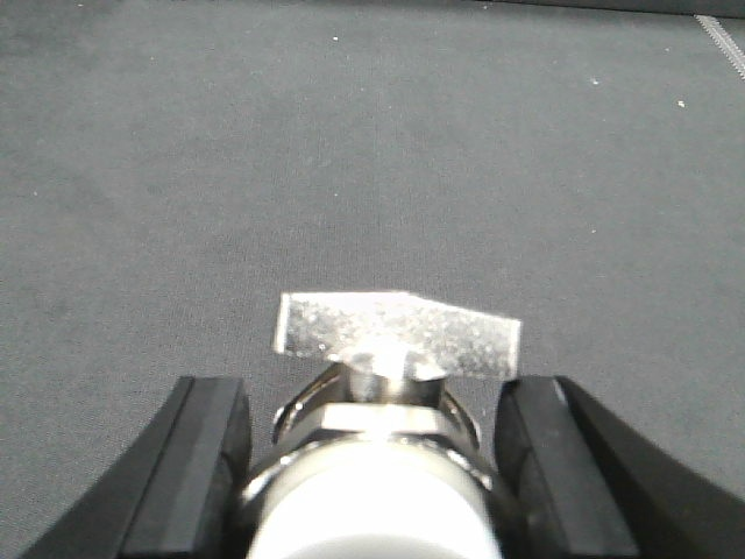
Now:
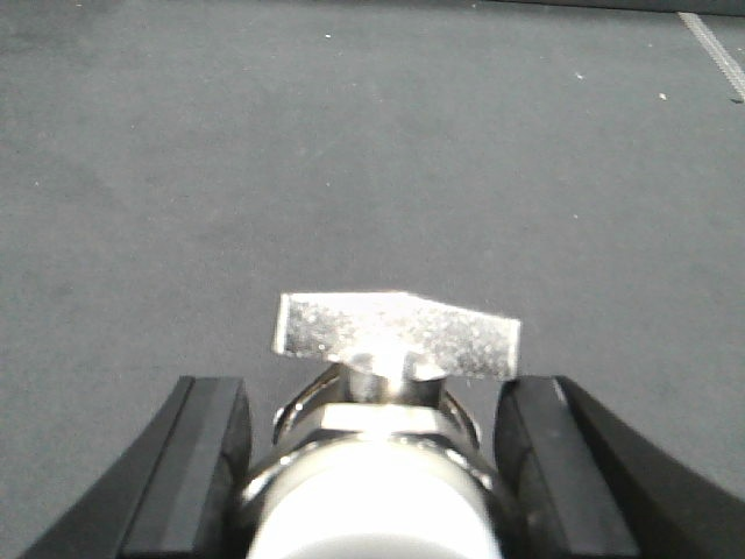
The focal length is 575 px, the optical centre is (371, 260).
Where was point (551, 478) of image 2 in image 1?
on the gripper
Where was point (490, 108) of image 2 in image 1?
[498, 115]
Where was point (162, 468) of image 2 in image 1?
on the gripper
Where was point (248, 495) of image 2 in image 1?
on the gripper
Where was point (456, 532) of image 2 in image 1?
on the gripper
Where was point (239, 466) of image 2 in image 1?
on the gripper
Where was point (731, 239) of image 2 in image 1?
out of view
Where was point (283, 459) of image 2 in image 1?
on the gripper
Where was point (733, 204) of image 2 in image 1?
out of view
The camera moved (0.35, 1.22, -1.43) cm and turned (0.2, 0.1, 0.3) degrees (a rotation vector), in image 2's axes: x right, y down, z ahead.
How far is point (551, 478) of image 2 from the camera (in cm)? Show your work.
Same point in image 1: it moves with the camera, so can't triangulate
Depth ≈ 8.2 cm
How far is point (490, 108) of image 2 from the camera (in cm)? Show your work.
Same point in image 1: (498, 115)
Lens distortion: small
With the camera's turn undone = (498, 115) rotated by (-0.2, -0.1, -0.3) degrees = (496, 117)
Disparity in y = 117 − 108 = 9 px, too small to triangulate
Depth ≈ 65.6 cm
